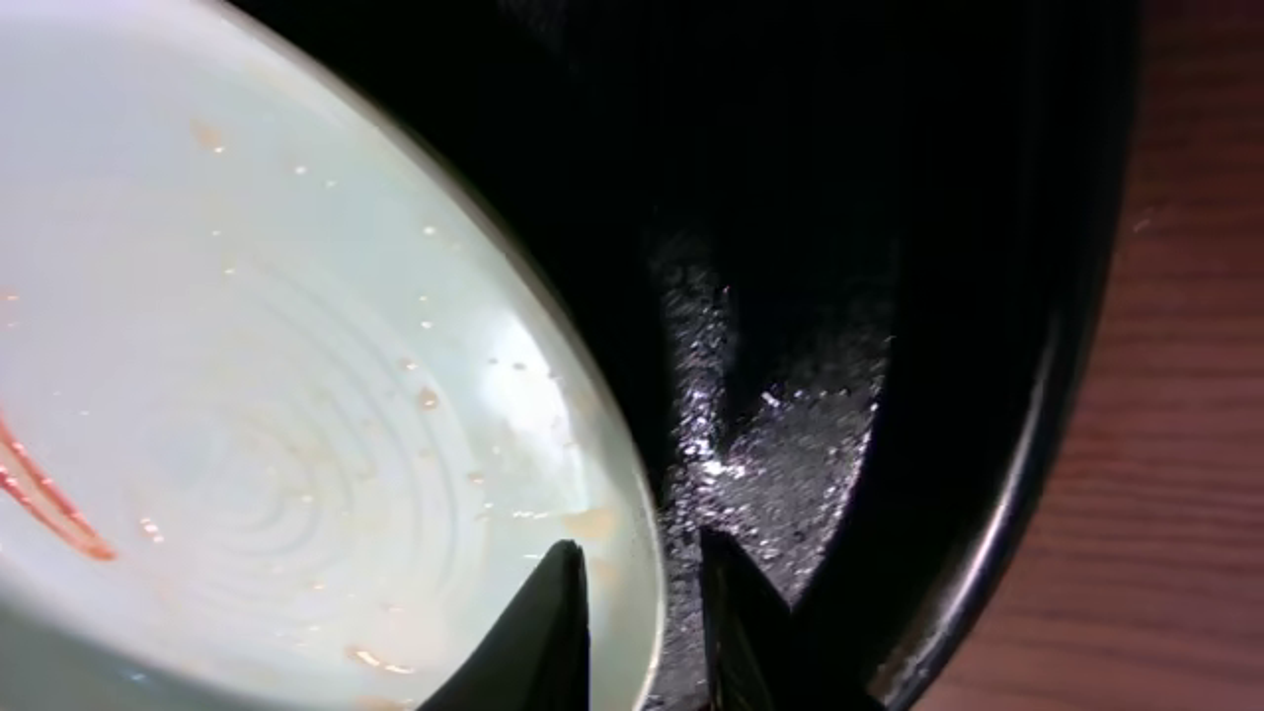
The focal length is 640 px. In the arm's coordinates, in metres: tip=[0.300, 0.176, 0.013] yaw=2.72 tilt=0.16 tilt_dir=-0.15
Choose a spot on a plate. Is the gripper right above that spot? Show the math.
Plate: at (313, 435)
Spot straight below the gripper: (645, 488)
Error right in the picture ≈ -0.065 m
Error up in the picture ≈ 0.004 m
Picture right, in the arm's axes = (cos(yaw), sin(yaw)) = (cos(2.72), sin(2.72)) = (-0.912, 0.409)
Picture up, in the arm's axes = (-sin(yaw), cos(yaw)) = (-0.409, -0.912)
Move = error right × picture right + error up × picture up = -0.065 × (-0.912, 0.409) + 0.004 × (-0.409, -0.912) = (0.058, -0.030) m
New position = tip + move = (0.300, 0.176) + (0.058, -0.030) = (0.358, 0.146) m
Length of the move = √(0.058² + (-0.030)²) = 0.065 m
Lined up (within 0.02 m)? 0.065 ≥ 0.02, so no
